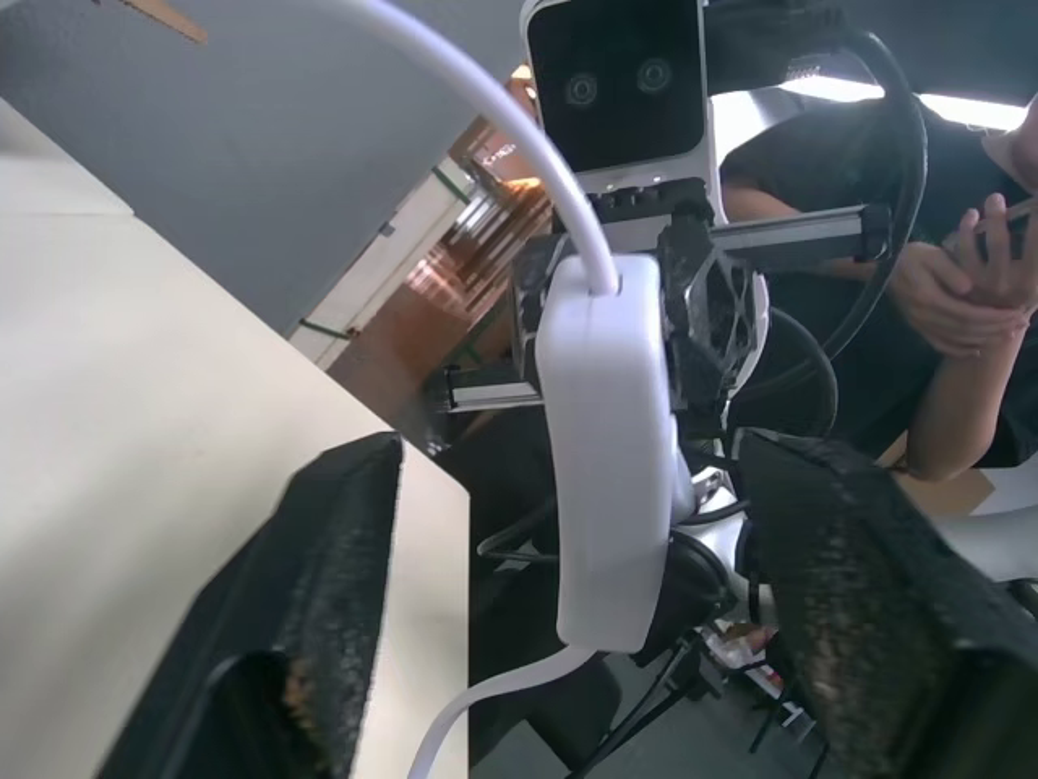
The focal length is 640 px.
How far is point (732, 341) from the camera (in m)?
0.116
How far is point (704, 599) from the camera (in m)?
0.340
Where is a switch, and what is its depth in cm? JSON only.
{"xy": [609, 438], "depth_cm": 8.0}
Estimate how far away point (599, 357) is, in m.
0.076
